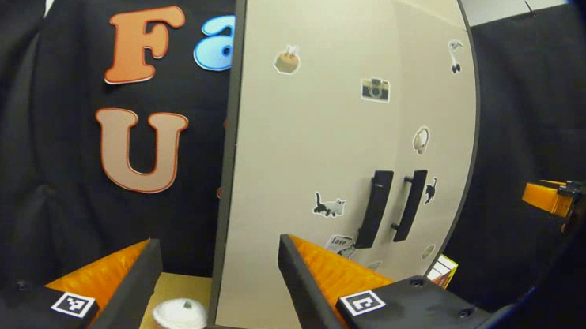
What's the camera depth reading for the spot at (258, 52) (cm)? Number only. 33.4
Would the spot at (85, 218) be more than 28 centimeters from the camera in this shot? Reply YES or NO. YES
please estimate depth for the spot at (310, 143)
In cm, please. Number only. 38.9
is the camera less than 90 centimeters away from the spot at (215, 38)
Reply YES or NO. YES
Estimate the camera's range to the spot at (69, 229). In cm, please. Number only. 63.1
So how far away from us is the spot at (185, 156) in this picture (cm)? Number only. 73.0
how far is the spot at (215, 38) from the spot at (69, 229) in real life
In cm, please. Number only. 95.4
